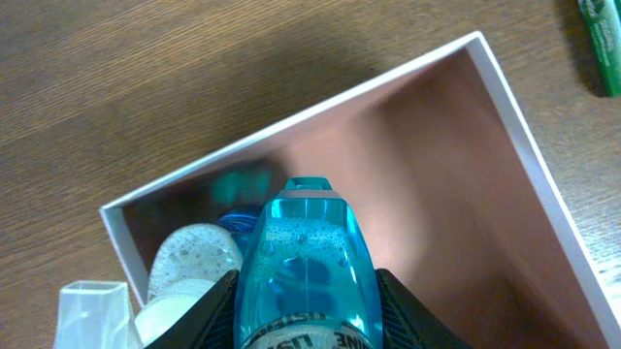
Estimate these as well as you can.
In this picture, how far from the camera is the spot at pixel (176, 18)?
A. 0.240 metres B. 0.925 metres C. 0.590 metres D. 0.376 metres
A. 0.240 metres
What is the depth value of the spot at pixel (170, 192)?
A. 0.424 metres B. 0.197 metres
B. 0.197 metres
What's the distance to the spot at pixel (183, 19) from the camera position?
A. 0.509 metres B. 1.079 metres C. 0.240 metres
C. 0.240 metres
What distance separates the spot at pixel (434, 116) from the camera?
A. 0.142 metres B. 0.089 metres C. 0.056 metres D. 0.228 metres
D. 0.228 metres
Give me the depth of the spot at pixel (87, 273).
A. 0.244 metres B. 0.353 metres
A. 0.244 metres
How far does the camera sit from the spot at pixel (69, 133)?
A. 0.245 metres B. 0.128 metres
A. 0.245 metres
What's the camera depth reading for the spot at pixel (212, 122)?
A. 0.126 metres B. 0.238 metres C. 0.449 metres D. 0.846 metres
B. 0.238 metres
